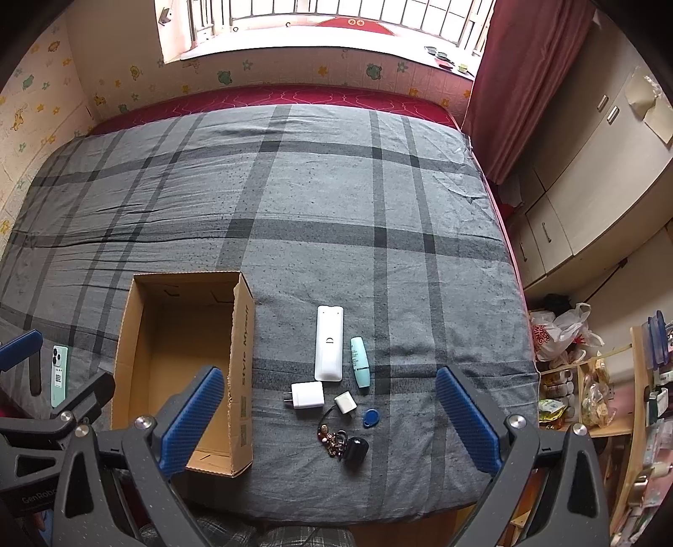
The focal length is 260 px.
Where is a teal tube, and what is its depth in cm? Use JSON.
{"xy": [361, 362], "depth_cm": 41.8}
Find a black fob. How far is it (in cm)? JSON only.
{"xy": [357, 449], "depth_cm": 35.4}
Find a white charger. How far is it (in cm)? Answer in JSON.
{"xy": [308, 394], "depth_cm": 38.9}
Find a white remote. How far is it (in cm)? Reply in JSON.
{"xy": [329, 343], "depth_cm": 43.5}
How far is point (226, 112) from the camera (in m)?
0.696
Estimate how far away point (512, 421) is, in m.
0.068
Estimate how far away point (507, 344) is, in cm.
45.2
